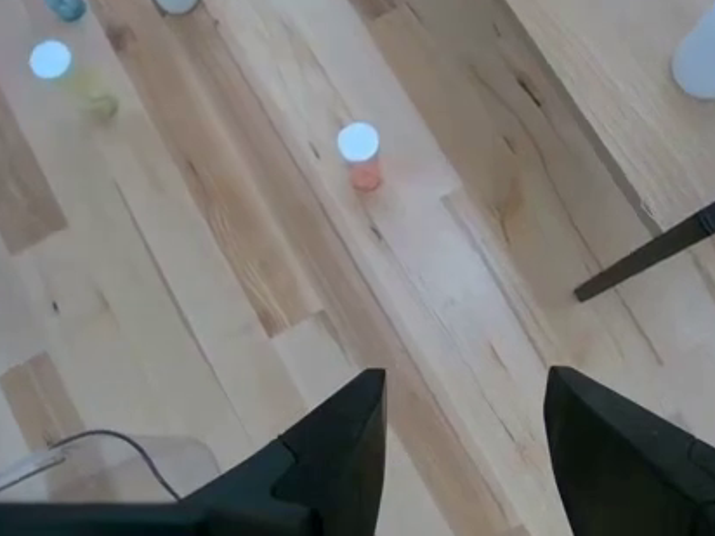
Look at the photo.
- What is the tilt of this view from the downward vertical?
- roughly 13 degrees
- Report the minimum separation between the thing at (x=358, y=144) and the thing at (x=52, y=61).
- roughly 180 mm
